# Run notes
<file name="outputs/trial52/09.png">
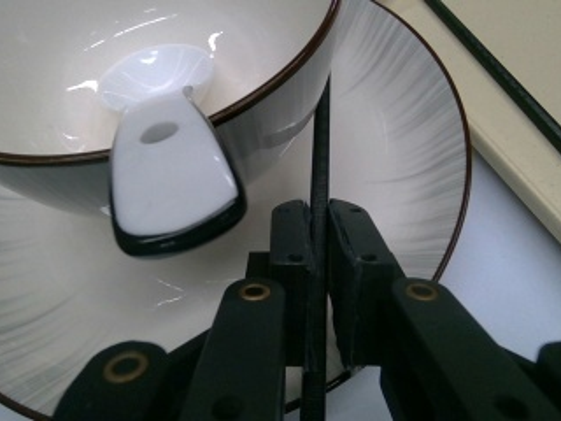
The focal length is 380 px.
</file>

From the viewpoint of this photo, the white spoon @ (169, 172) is 52 millimetres away.
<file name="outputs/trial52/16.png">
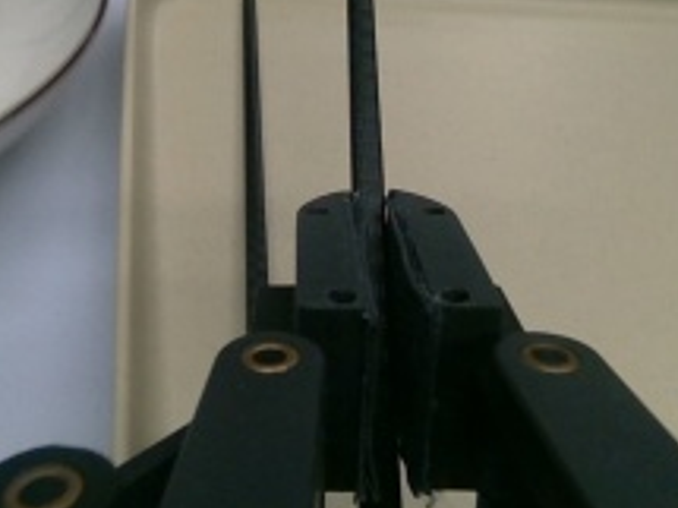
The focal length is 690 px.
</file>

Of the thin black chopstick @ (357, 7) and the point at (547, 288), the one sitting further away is the point at (547, 288).
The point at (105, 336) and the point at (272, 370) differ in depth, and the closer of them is the point at (272, 370).
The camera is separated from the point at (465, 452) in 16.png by 82 millimetres.
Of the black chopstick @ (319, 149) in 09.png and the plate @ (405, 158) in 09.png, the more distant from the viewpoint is the plate.
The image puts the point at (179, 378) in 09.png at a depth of 61 millimetres.
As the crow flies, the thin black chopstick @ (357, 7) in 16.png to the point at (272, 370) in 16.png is 100 millimetres.
